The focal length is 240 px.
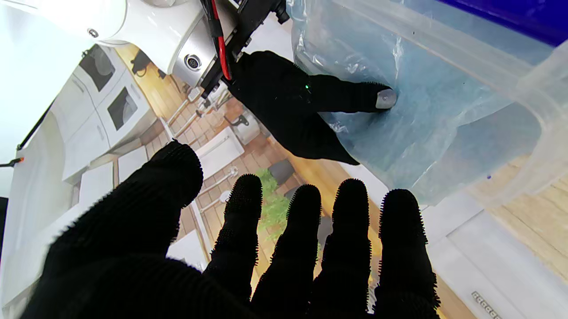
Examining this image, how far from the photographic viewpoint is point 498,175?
27.3cm

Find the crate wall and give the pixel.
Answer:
(546, 146)

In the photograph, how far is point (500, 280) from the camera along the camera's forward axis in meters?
0.340

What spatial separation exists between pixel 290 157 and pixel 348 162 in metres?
0.337

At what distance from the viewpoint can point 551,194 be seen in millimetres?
218

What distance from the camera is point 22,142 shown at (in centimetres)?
109.1

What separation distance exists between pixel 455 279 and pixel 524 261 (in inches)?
3.63

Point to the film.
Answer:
(426, 114)

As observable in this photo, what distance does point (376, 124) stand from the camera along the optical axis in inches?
8.02

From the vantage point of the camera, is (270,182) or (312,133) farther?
(270,182)

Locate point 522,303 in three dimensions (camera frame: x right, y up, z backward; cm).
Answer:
(33.5, -18.5, -32.3)

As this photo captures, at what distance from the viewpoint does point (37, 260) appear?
682mm

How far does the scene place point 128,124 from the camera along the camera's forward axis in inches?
32.71

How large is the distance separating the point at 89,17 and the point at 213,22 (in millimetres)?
87

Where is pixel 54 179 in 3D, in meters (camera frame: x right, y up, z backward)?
(-0.796, -0.041, -0.856)

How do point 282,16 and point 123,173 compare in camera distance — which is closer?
point 282,16

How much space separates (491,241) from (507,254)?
2.5 centimetres

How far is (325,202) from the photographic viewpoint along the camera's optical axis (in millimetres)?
479

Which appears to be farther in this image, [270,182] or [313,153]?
[270,182]
